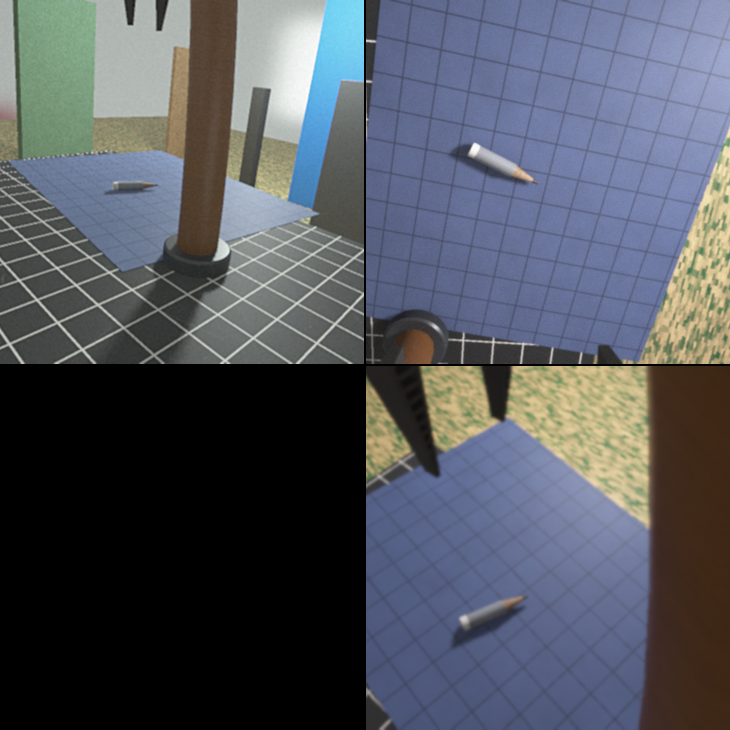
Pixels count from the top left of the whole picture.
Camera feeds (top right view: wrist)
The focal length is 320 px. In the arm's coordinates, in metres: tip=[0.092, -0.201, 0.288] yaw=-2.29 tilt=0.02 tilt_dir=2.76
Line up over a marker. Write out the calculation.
Marker: at (498, 163)
Spot straight below the gripper: (499, 170)
Offset right in the picture ≈ -0.002 m
Offset up in the picture ≈ 0.010 m
Picture right, in the arm's axes = (cos(yaw), sin(yaw)) = (cos(-2.29), sin(-2.29)) = (-0.659, -0.752)
Picture up, in the arm's axes = (-sin(yaw), cos(yaw)) = (0.752, -0.659)
Move = offset right × picture right + offset up × picture up = -0.002 × (-0.659, -0.752) + 0.010 × (0.752, -0.659) = (0.009, -0.005) m
Goal = tip + move = (0.092, -0.201) + (0.009, -0.005) = (0.101, -0.206) m
Length of the move = √(0.009² + (-0.005)²) = 0.010 m
Lined up to begin with (within 0.02 m)? 0.010 < 0.02, so yes
